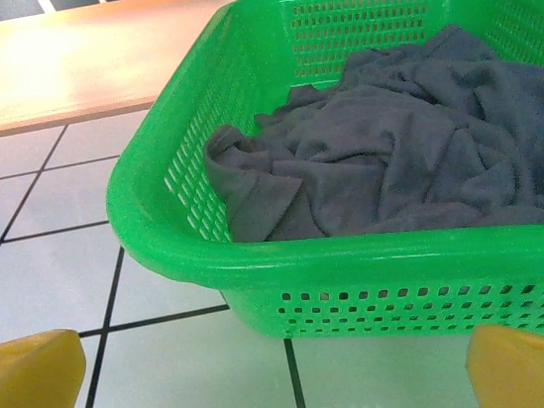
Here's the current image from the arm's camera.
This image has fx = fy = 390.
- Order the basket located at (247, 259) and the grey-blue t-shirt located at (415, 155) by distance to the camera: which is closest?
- The basket
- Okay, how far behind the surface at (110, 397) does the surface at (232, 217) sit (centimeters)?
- 3.7 centimeters
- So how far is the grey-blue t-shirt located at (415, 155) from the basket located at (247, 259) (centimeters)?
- 14.4 centimeters
